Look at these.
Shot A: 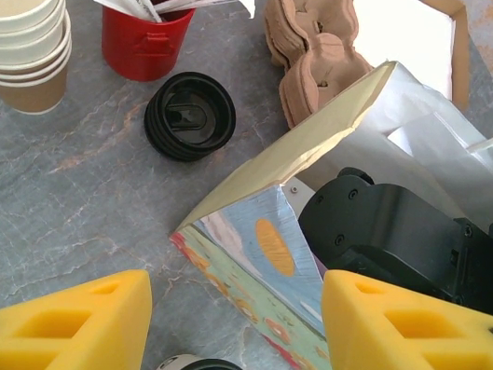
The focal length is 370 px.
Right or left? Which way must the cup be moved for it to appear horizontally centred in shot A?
Right
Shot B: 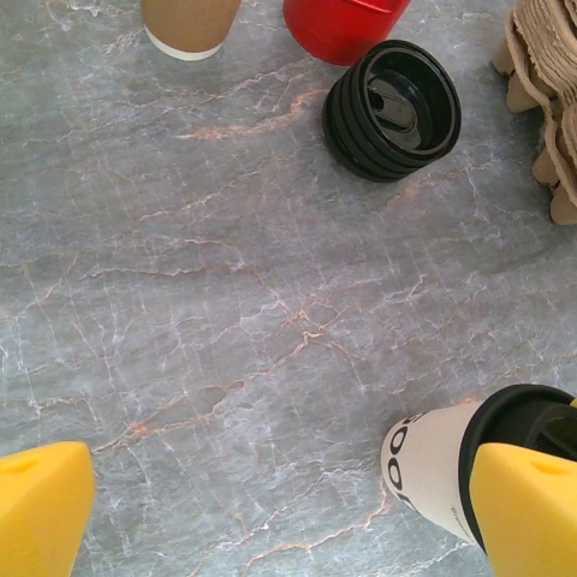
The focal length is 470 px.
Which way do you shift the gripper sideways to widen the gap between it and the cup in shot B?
Right
